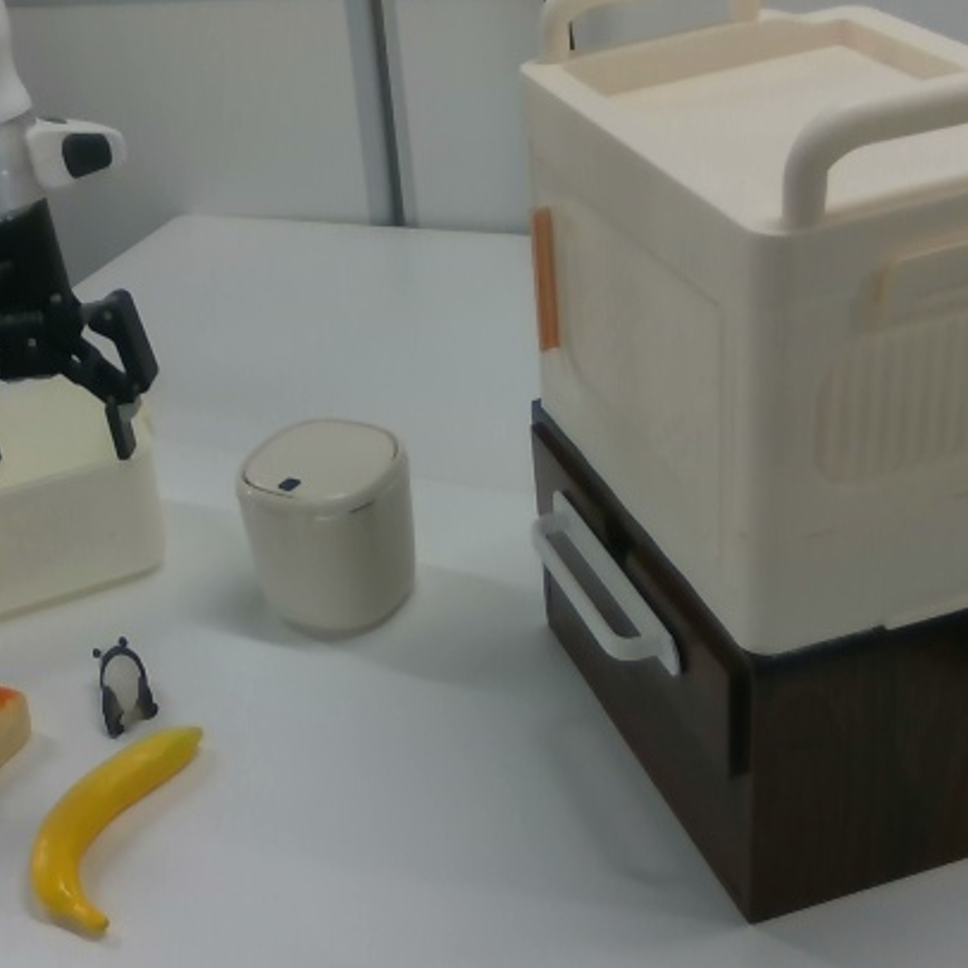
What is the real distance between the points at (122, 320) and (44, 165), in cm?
9.9
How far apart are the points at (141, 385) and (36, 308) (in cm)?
7.6
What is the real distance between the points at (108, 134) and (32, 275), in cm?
9.4
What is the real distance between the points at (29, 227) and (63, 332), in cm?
6.8
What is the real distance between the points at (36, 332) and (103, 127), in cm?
12.6
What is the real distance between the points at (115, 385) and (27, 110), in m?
0.168
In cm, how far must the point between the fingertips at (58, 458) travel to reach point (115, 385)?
7.3
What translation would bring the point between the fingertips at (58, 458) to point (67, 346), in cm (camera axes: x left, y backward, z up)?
-1.7, 5.3, 6.4
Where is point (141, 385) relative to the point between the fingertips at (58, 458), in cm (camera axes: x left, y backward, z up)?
-6.0, 4.9, 4.2
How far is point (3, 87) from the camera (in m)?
0.792
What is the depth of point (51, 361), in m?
0.871
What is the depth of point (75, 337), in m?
0.870
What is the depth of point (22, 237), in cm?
82.5
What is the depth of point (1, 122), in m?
0.790
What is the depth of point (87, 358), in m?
0.892
